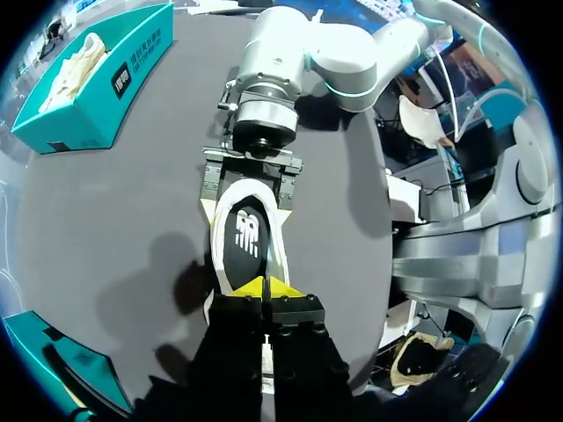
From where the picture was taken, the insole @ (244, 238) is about 0.235 m away.
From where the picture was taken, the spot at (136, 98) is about 0.249 m away.
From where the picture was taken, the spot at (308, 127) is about 0.358 m away.
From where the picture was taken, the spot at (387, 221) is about 0.386 m away.
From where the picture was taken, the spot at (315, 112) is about 0.374 m away.
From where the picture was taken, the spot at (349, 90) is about 0.236 m away.
